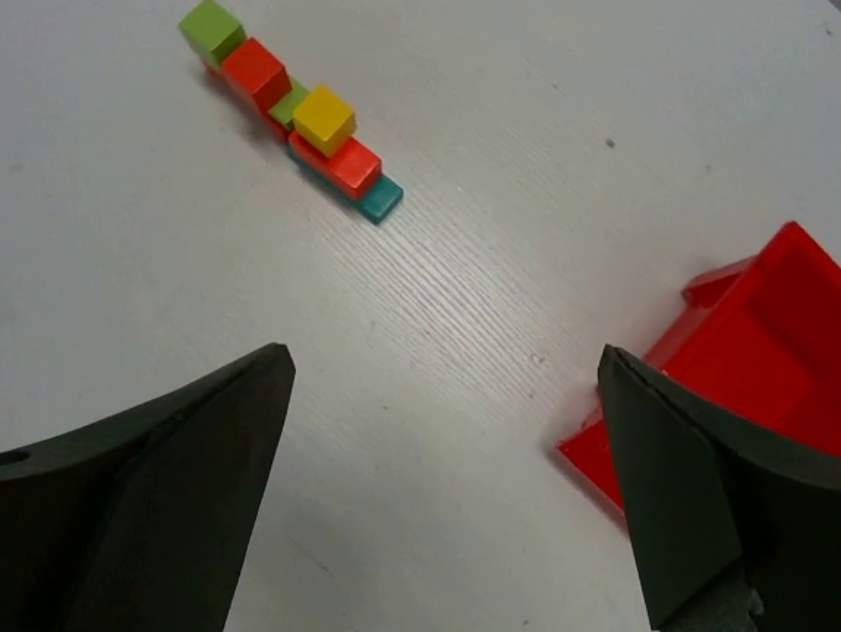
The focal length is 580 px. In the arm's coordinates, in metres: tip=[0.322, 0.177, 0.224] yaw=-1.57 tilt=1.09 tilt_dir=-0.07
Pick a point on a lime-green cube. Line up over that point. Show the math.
Lime-green cube: at (213, 31)
Where the gripper would land: (413, 389)
Error right in the image: about -0.121 m
Error up in the image: about 0.194 m
Image right, in the arm's axes = (cos(yaw), sin(yaw)) = (cos(-1.57), sin(-1.57)) = (0.001, -1.000)
Image up, in the arm's axes = (-sin(yaw), cos(yaw)) = (1.000, 0.001)
Move = error right * image right + error up * image up = -0.121 * (0.001, -1.000) + 0.194 * (1.000, 0.001) = (0.194, 0.121) m
Goal = tip + move = (0.322, 0.177) + (0.194, 0.121) = (0.516, 0.298) m
Distance to move = sqrt(0.194^2 + 0.121^2) = 0.229 m
Already lined up (within 0.02 m)? 0.229 >= 0.02, so no
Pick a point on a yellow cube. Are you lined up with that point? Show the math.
Yellow cube: at (324, 119)
Where the gripper would land: (413, 389)
Error right in the image: about -0.055 m
Error up in the image: about 0.140 m
Image right, in the arm's axes = (cos(yaw), sin(yaw)) = (cos(-1.57), sin(-1.57)) = (0.001, -1.000)
Image up, in the arm's axes = (-sin(yaw), cos(yaw)) = (1.000, 0.001)
Move = error right * image right + error up * image up = -0.055 * (0.001, -1.000) + 0.140 * (1.000, 0.001) = (0.140, 0.055) m
Goal = tip + move = (0.322, 0.177) + (0.140, 0.055) = (0.462, 0.232) m
Distance to move = sqrt(0.140^2 + 0.055^2) = 0.150 m
Lined up (within 0.02 m)? 0.150 >= 0.02, so no
